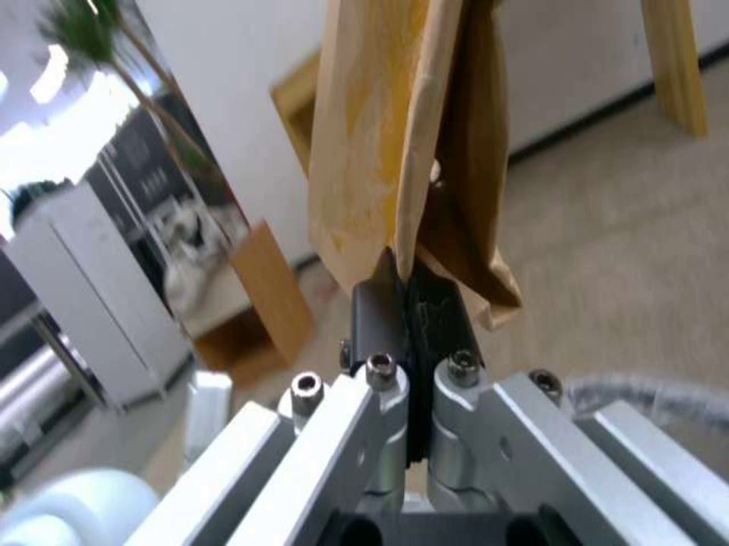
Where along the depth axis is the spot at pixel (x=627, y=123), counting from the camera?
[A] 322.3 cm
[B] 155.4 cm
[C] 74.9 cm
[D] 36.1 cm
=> B
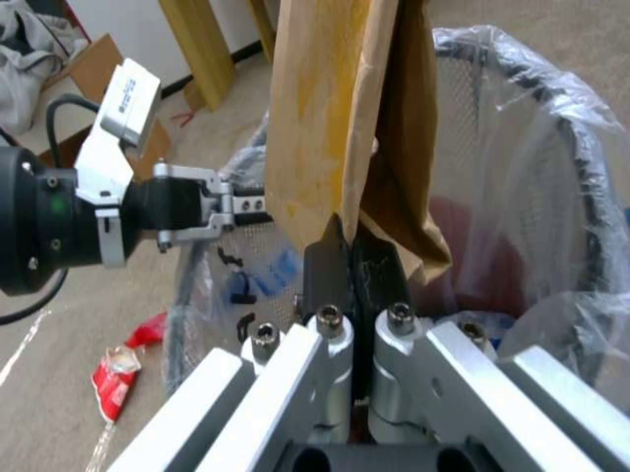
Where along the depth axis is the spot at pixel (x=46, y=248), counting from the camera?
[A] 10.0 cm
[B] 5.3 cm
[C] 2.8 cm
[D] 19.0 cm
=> D
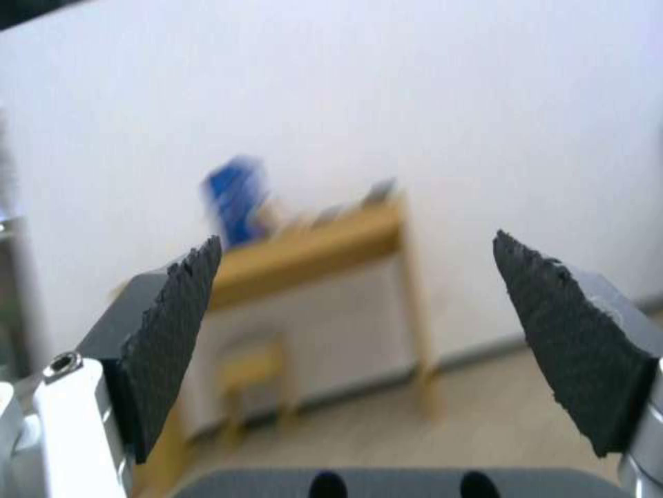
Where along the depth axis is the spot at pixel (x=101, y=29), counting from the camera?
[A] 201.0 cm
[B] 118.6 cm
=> A
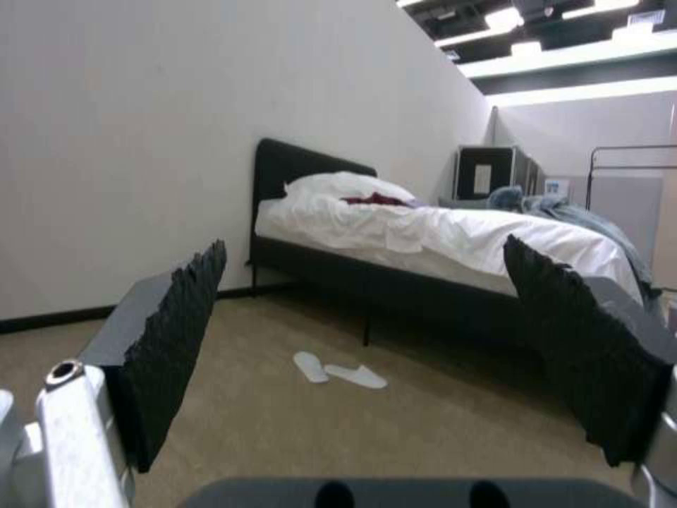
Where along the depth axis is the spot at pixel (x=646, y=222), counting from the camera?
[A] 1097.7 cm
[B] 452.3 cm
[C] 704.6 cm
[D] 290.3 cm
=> B
